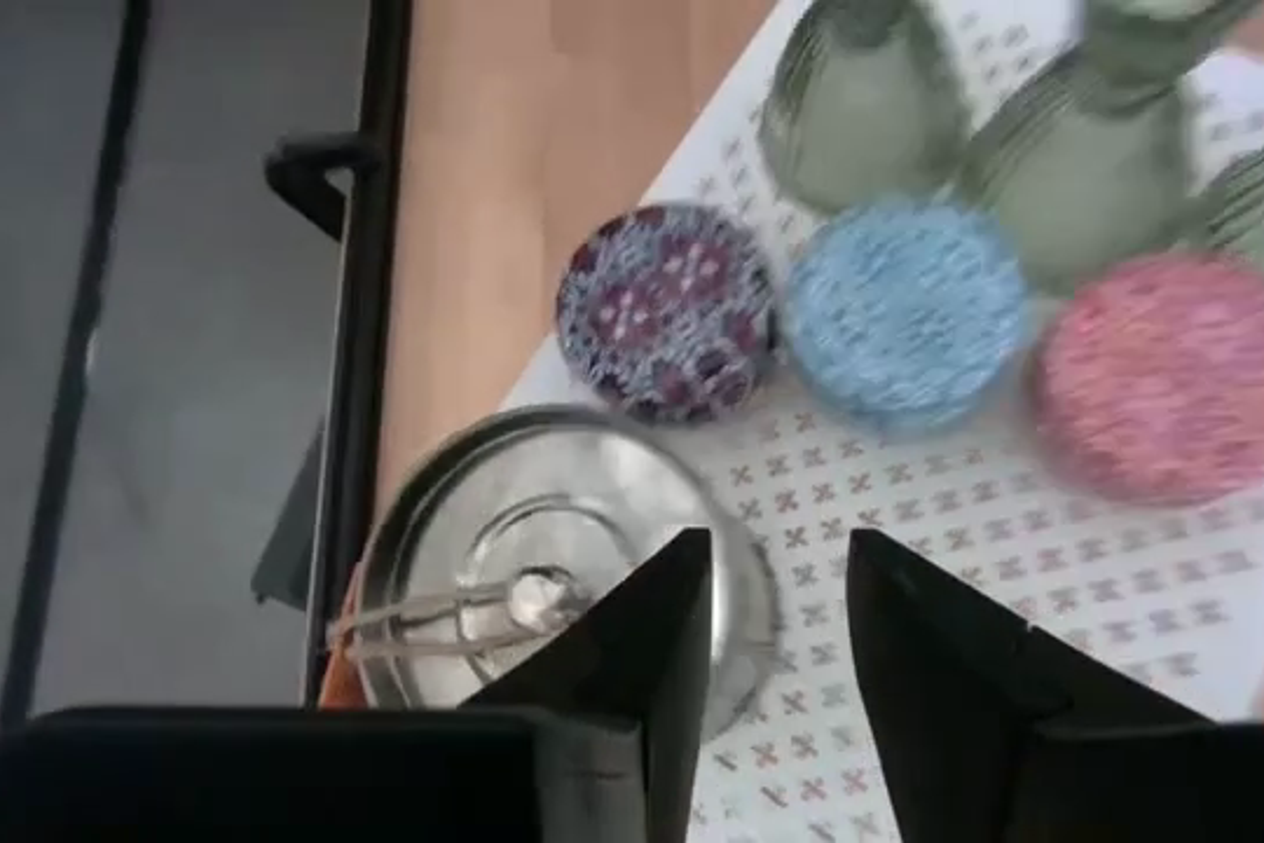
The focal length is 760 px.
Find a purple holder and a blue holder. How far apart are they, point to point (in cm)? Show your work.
Purple holder: pixel (668, 305), depth ~ 20.7 cm
Blue holder: pixel (909, 310), depth ~ 19.7 cm
Difference in the image plane ~ 6.3 cm
Depth difference = 20.7 - 19.7 = 1.0 cm
Total distance = sqrt(difference in the image plane**2 + depth difference**2) = sqrt(6.3**2 + 1.0**2) = 6.4 cm
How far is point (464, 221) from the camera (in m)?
0.468
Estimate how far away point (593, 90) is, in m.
0.477
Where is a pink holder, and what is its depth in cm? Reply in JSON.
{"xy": [1180, 373], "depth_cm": 18.1}
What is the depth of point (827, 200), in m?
0.252
